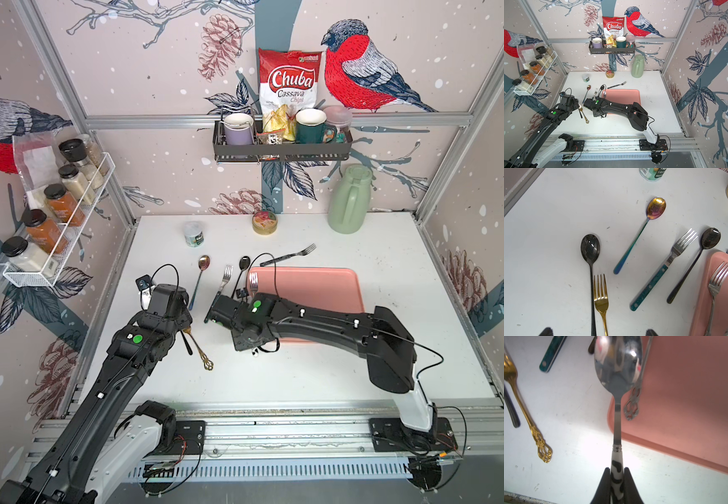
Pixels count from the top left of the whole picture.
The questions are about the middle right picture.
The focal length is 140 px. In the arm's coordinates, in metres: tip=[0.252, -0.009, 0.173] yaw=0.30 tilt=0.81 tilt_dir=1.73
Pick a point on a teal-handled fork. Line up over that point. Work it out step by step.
Teal-handled fork: pixel (654, 282)
Spot straight below the gripper: (587, 317)
Error right in the image ≈ 0.134 m
Error up in the image ≈ 0.060 m
Image right, in the arm's axes = (cos(yaw), sin(yaw)) = (cos(0.30), sin(0.30)) = (0.955, 0.296)
Image up, in the arm's axes = (-sin(yaw), cos(yaw)) = (-0.296, 0.955)
Move = error right × image right + error up × image up = 0.134 × (0.955, 0.296) + 0.060 × (-0.296, 0.955) = (0.110, 0.097) m
New position = tip + move = (0.252, -0.009) + (0.110, 0.097) = (0.362, 0.088) m
Length of the move = √(0.110² + 0.097²) = 0.147 m
Lined up to begin with (within 0.02 m)? 0.147 ≥ 0.02, so no
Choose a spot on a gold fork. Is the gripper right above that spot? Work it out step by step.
Gold fork: pixel (600, 302)
Spot straight below the gripper: (587, 317)
Error right in the image ≈ 0.025 m
Error up in the image ≈ 0.024 m
Image right, in the arm's axes = (cos(yaw), sin(yaw)) = (cos(0.30), sin(0.30)) = (0.955, 0.296)
Image up, in the arm's axes = (-sin(yaw), cos(yaw)) = (-0.296, 0.955)
Move = error right × image right + error up × image up = 0.025 × (0.955, 0.296) + 0.024 × (-0.296, 0.955) = (0.017, 0.030) m
New position = tip + move = (0.252, -0.009) + (0.017, 0.030) = (0.269, 0.021) m
Length of the move = √(0.017² + 0.030²) = 0.034 m
Lined up (within 0.02 m)? 0.034 ≥ 0.02, so no
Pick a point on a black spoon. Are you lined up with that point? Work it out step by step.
Black spoon: pixel (590, 247)
Spot straight below the gripper: (587, 317)
Error right in the image ≈ 0.003 m
Error up in the image ≈ 0.121 m
Image right, in the arm's axes = (cos(yaw), sin(yaw)) = (cos(0.30), sin(0.30)) = (0.955, 0.296)
Image up, in the arm's axes = (-sin(yaw), cos(yaw)) = (-0.296, 0.955)
Move = error right × image right + error up × image up = 0.003 × (0.955, 0.296) + 0.121 × (-0.296, 0.955) = (-0.033, 0.116) m
New position = tip + move = (0.252, -0.009) + (-0.033, 0.116) = (0.219, 0.107) m
Length of the move = √((-0.033)² + 0.116²) = 0.121 m
Lined up (within 0.02 m)? 0.121 ≥ 0.02, so no
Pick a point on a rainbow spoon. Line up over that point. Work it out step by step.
Rainbow spoon: pixel (657, 206)
Spot straight below the gripper: (587, 317)
Error right in the image ≈ 0.158 m
Error up in the image ≈ 0.227 m
Image right, in the arm's axes = (cos(yaw), sin(yaw)) = (cos(0.30), sin(0.30)) = (0.955, 0.296)
Image up, in the arm's axes = (-sin(yaw), cos(yaw)) = (-0.296, 0.955)
Move = error right × image right + error up × image up = 0.158 × (0.955, 0.296) + 0.227 × (-0.296, 0.955) = (0.084, 0.264) m
New position = tip + move = (0.252, -0.009) + (0.084, 0.264) = (0.336, 0.255) m
Length of the move = √(0.084² + 0.264²) = 0.277 m
Lined up to begin with (within 0.02 m)? 0.277 ≥ 0.02, so no
